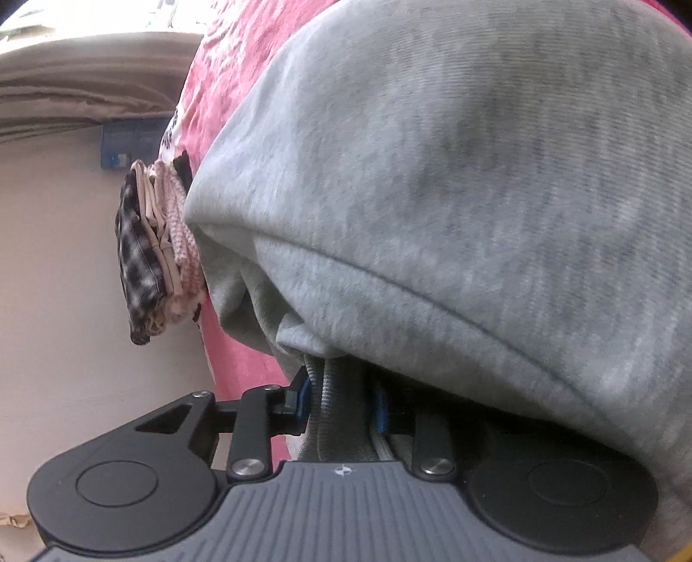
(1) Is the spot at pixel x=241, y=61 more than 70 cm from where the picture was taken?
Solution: Nope
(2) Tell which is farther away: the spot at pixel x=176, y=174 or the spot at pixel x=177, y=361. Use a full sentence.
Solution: Between the spot at pixel x=176, y=174 and the spot at pixel x=177, y=361, the greater distance from the camera belongs to the spot at pixel x=177, y=361.
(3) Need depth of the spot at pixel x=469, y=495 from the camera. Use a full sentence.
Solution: The scene depth at the spot at pixel x=469, y=495 is 5.0 cm.
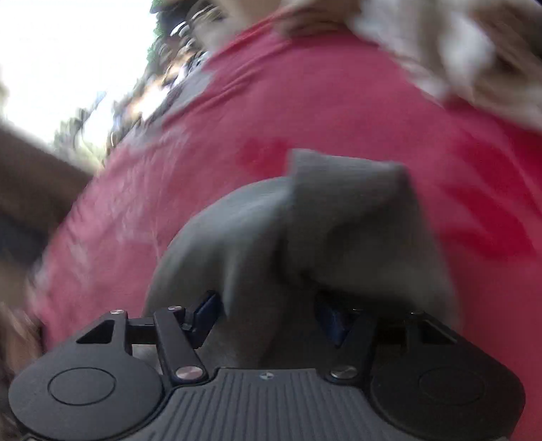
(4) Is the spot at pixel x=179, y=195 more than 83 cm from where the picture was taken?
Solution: Nope
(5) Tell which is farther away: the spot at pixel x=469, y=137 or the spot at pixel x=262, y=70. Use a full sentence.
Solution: Between the spot at pixel x=469, y=137 and the spot at pixel x=262, y=70, the greater distance from the camera belongs to the spot at pixel x=262, y=70.
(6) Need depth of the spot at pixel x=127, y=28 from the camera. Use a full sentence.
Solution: The scene depth at the spot at pixel x=127, y=28 is 154.2 cm.
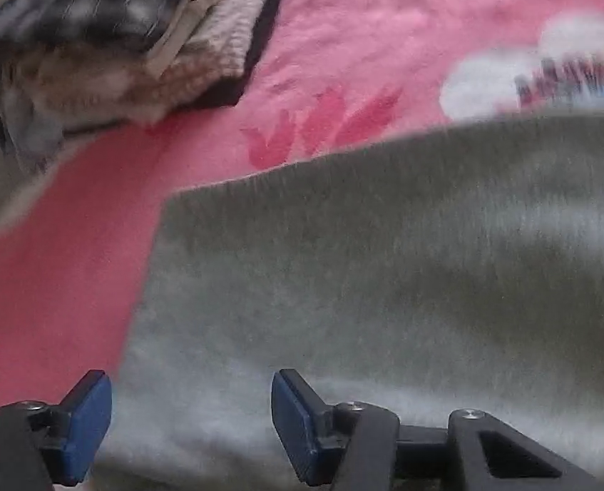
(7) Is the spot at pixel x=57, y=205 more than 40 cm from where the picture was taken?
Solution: Yep
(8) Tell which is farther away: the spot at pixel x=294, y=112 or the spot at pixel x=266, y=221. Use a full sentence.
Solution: Between the spot at pixel x=294, y=112 and the spot at pixel x=266, y=221, the greater distance from the camera belongs to the spot at pixel x=294, y=112.
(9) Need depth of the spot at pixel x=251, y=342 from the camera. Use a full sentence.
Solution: The scene depth at the spot at pixel x=251, y=342 is 28.6 cm.
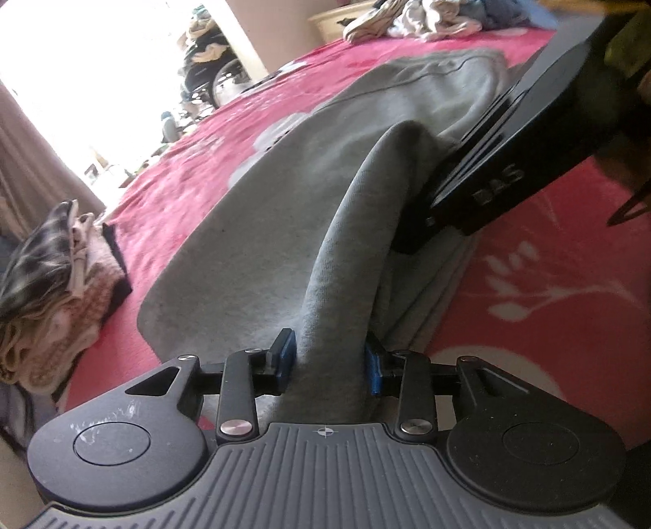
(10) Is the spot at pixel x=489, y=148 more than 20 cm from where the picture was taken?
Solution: Nope
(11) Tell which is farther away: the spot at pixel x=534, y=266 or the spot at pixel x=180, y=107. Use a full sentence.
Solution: Between the spot at pixel x=534, y=266 and the spot at pixel x=180, y=107, the greater distance from the camera belongs to the spot at pixel x=180, y=107.
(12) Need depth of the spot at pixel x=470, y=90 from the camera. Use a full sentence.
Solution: The scene depth at the spot at pixel x=470, y=90 is 25.1 cm.
